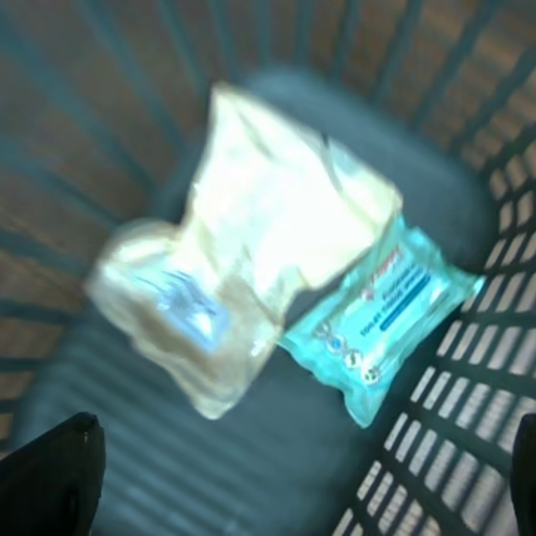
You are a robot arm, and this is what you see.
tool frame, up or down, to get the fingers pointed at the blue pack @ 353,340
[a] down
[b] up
a
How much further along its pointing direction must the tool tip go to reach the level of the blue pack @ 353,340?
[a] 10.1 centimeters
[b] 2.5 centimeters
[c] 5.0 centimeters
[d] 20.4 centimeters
d
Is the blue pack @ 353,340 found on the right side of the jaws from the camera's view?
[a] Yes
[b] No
a
